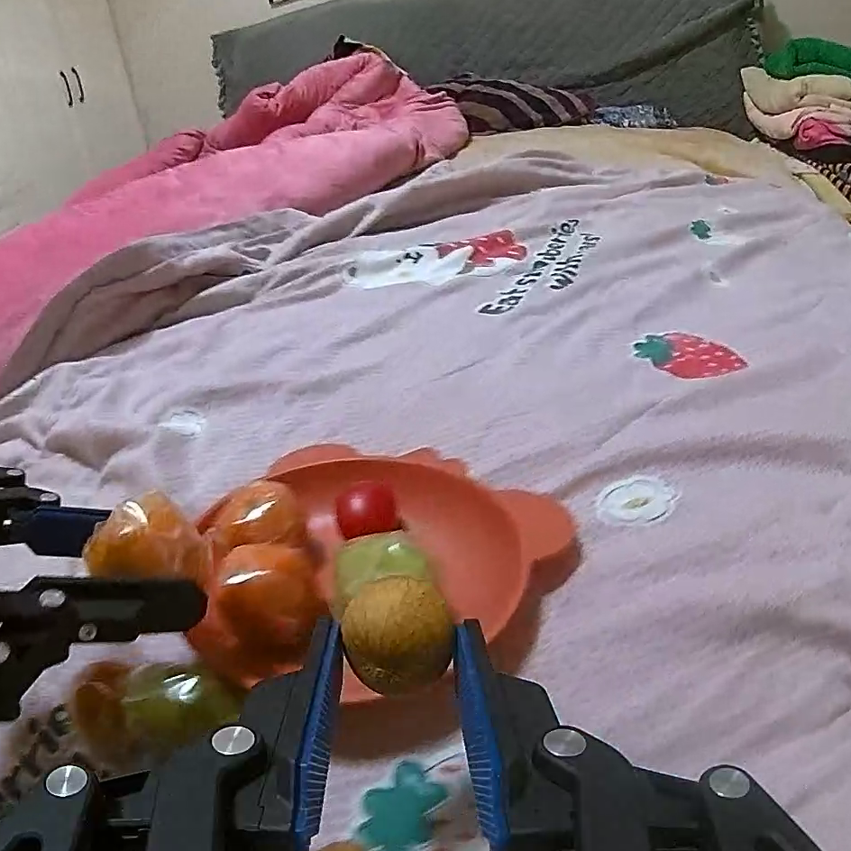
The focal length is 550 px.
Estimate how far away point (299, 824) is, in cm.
6.7
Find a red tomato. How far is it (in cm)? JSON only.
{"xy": [365, 510], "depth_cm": 24.1}
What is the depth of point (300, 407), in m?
0.323
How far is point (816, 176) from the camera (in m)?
0.876
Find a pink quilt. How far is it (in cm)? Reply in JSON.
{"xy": [315, 144], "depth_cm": 69.3}
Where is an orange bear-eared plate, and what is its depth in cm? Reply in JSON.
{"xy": [485, 538], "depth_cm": 21.9}
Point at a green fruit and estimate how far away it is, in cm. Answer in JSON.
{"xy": [385, 554], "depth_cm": 18.4}
